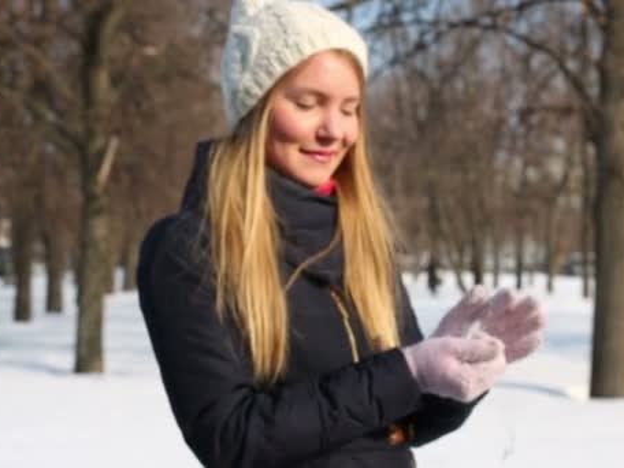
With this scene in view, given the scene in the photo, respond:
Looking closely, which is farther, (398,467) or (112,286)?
(112,286)

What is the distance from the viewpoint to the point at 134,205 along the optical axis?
52.5 ft

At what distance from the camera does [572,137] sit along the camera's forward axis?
24.3 meters

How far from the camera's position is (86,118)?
11.9 m

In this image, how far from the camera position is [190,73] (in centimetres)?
1310

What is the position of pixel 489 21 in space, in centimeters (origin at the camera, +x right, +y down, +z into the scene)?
(181, -217, 1091)

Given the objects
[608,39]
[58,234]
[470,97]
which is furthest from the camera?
[58,234]

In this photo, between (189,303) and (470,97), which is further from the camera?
(470,97)

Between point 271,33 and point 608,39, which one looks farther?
point 608,39

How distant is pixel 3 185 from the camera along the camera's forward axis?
14.6m

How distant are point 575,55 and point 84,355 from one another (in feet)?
20.0

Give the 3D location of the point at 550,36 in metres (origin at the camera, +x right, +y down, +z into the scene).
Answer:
(2.42, -2.00, 10.81)

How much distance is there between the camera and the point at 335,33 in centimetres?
177

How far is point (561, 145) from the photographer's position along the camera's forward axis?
3059 cm

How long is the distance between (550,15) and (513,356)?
9.76 metres

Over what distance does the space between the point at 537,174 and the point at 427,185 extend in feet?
47.3

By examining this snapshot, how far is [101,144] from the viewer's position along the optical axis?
11.9 meters

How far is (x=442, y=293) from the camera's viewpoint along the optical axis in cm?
3026

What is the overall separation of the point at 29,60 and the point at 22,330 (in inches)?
287

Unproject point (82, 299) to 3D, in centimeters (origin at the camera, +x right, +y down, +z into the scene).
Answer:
(-258, 73, 1209)

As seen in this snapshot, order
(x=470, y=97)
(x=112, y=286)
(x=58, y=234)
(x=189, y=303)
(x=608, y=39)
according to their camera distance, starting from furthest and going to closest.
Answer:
(x=112, y=286), (x=58, y=234), (x=470, y=97), (x=608, y=39), (x=189, y=303)

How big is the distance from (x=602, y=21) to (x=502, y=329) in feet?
26.4

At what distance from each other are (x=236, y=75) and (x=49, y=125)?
10.6 metres
